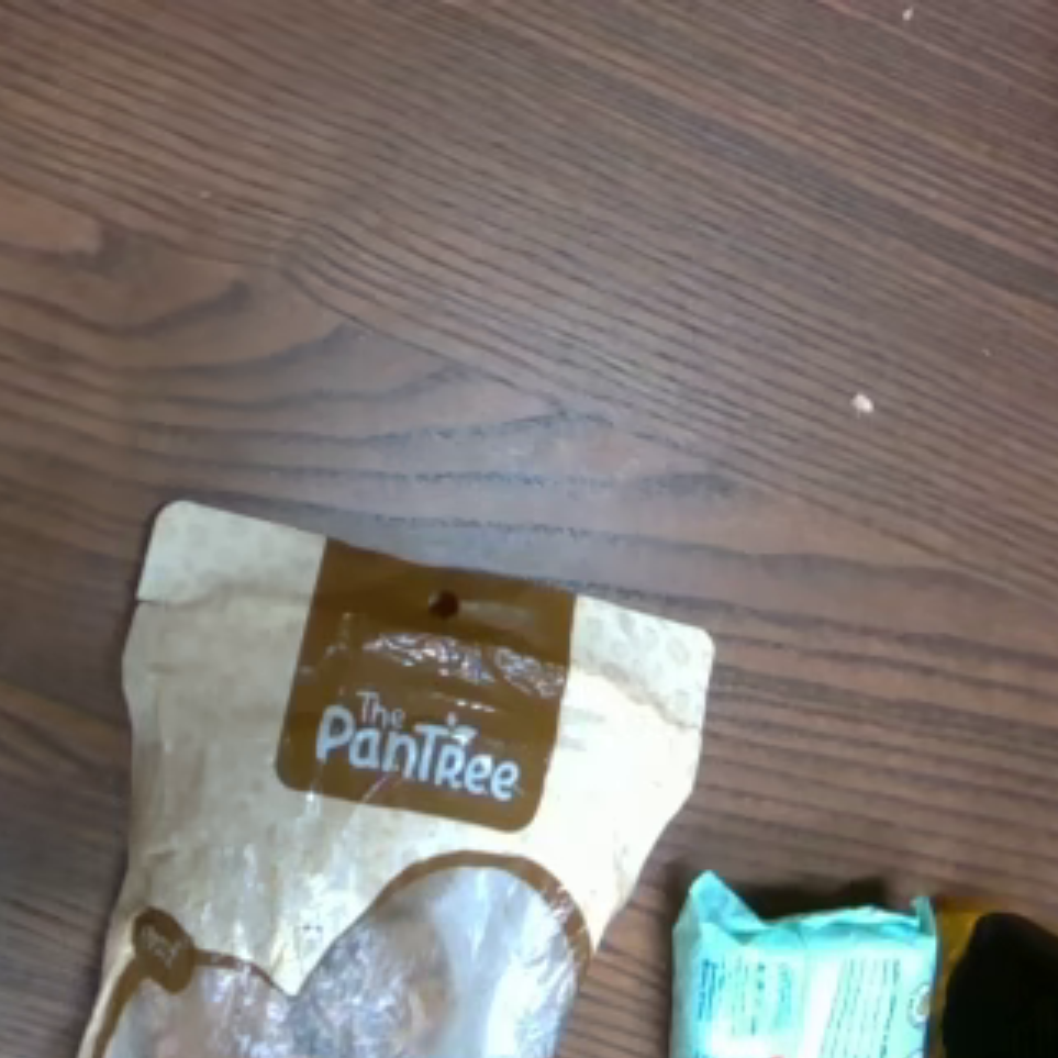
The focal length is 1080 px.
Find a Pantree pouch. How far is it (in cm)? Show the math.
Pixel: (416, 726)
Edge pixels: (129, 848), (598, 937)
Apparent size = sqrt((598 - 129)^2 + (937 - 848)^2) = 477 px
True size ≈ 12.8 cm
Depth = focal length * true size / apparent size = 1080 * 12.8 / 477 = 29.0 cm
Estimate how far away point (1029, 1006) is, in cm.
8.2
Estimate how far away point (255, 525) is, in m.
0.285
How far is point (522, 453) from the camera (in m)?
0.298
